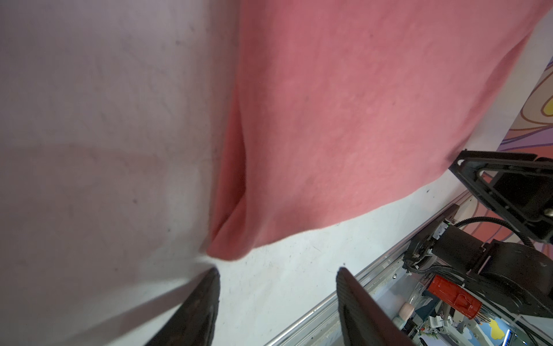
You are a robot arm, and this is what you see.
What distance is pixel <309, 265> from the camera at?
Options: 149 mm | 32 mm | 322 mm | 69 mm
149 mm
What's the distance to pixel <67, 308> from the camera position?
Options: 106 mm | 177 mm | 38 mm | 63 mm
63 mm
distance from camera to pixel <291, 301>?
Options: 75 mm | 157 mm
157 mm
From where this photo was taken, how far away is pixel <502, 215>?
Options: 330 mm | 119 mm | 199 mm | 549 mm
199 mm
